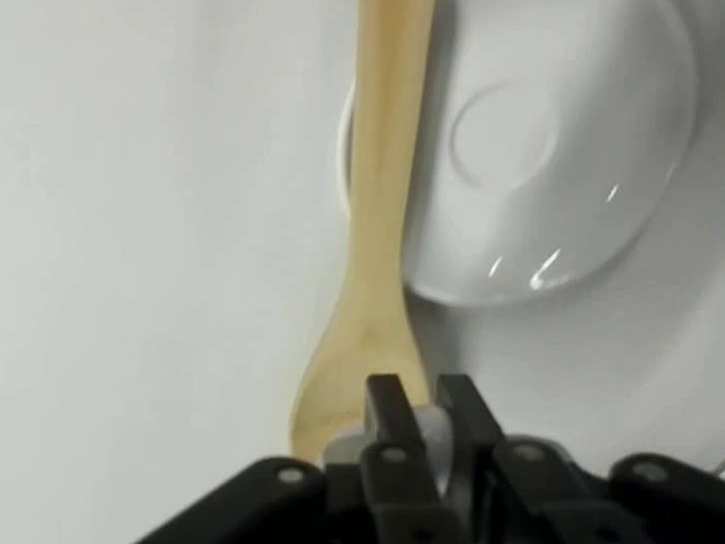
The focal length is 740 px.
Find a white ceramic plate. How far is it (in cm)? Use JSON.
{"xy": [599, 154], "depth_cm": 26.3}
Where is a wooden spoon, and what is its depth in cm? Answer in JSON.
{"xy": [369, 311], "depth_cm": 27.6}
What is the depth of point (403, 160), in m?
0.243
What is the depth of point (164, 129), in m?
0.263
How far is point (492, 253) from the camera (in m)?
0.282
